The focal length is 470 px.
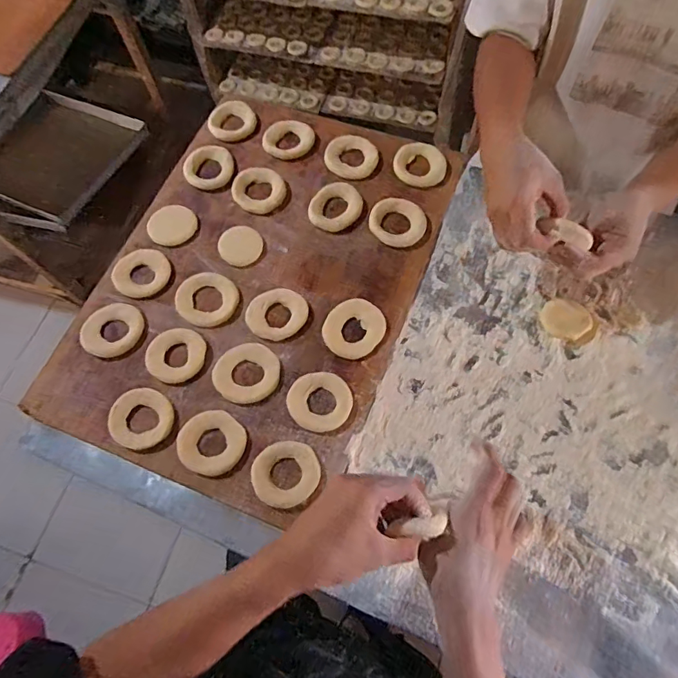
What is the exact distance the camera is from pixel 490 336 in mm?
626

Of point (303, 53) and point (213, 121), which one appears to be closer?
point (213, 121)

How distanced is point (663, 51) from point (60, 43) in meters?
1.421

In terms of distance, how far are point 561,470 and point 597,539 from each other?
0.259 feet

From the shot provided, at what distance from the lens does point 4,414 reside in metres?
1.631

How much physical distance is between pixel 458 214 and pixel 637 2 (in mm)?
316

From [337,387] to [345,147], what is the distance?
40.4 centimetres

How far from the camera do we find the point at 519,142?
529 mm

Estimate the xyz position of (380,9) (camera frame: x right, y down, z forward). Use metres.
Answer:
(0.122, -0.964, 1.372)

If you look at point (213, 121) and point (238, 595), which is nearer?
point (238, 595)

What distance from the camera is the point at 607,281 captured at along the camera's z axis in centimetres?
64.7

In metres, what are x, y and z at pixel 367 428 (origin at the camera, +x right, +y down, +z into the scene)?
(0.036, 0.112, 0.585)

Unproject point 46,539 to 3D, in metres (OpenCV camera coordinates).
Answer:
(-0.909, 0.622, 1.457)

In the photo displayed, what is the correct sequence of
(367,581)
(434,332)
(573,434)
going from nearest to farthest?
(367,581) → (573,434) → (434,332)

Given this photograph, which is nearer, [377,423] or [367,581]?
[367,581]

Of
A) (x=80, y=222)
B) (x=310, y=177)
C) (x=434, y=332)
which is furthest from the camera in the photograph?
(x=80, y=222)

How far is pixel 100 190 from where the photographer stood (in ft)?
5.816

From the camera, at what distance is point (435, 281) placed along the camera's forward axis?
26.18 inches

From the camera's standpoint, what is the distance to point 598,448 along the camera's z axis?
55.8 cm

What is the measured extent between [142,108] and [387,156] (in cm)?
146.0

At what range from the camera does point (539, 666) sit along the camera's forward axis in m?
0.468

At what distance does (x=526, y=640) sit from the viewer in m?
0.479

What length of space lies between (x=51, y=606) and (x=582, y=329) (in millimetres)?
1660
